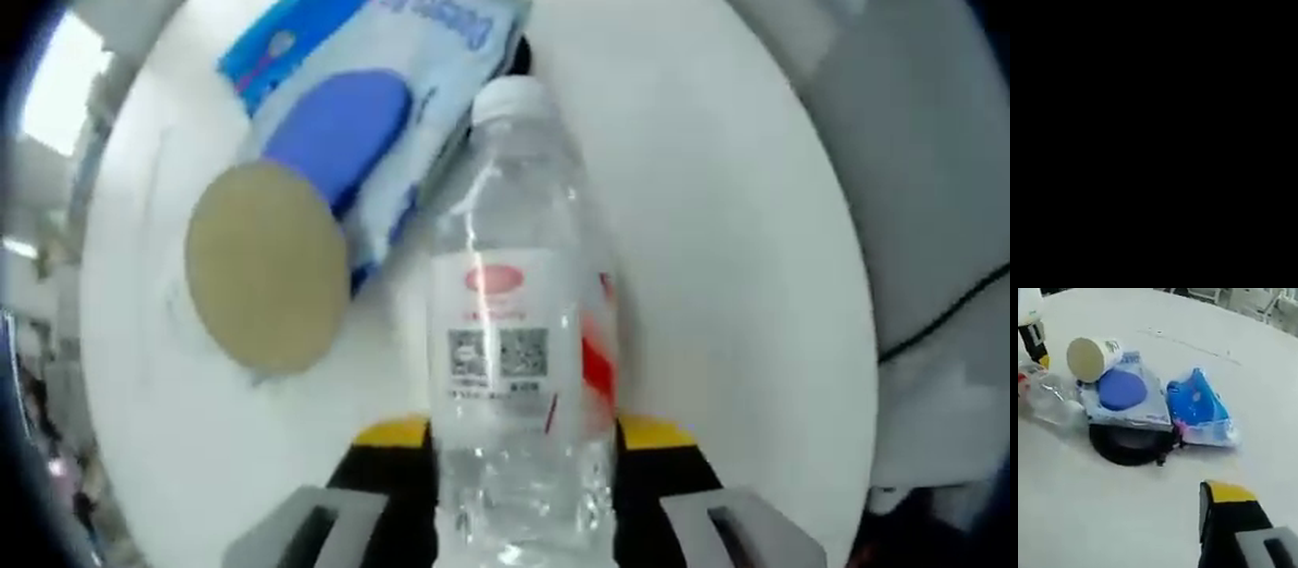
**Question:** Give the depth of the cup seen at (1094,359) relative to the camera. (Unit: cm)
**Answer:** 31.9 centimetres

**Question:** Give the depth of the bottle seen at (1045,397) relative to the camera. (Unit: cm)
**Answer:** 27.4 centimetres

**Question:** Give the depth of pixel (1041,382) relative to the camera. (Unit: cm)
**Answer:** 27.1 centimetres

**Question:** Give the depth of the wipes packet seen at (1125,397) relative to the camera. (Unit: cm)
**Answer:** 32.3 centimetres

**Question:** Give the depth of the blue bag seen at (1198,408) relative to the camera. (Unit: cm)
**Answer:** 34.0 centimetres

**Question:** Give the depth of pixel (1184,516) relative to the camera. (Unit: cm)
**Answer:** 24.4 centimetres

**Question:** Please tell me the depth of pixel (1044,419) as seen from the camera. (Unit: cm)
**Answer:** 29.0 centimetres

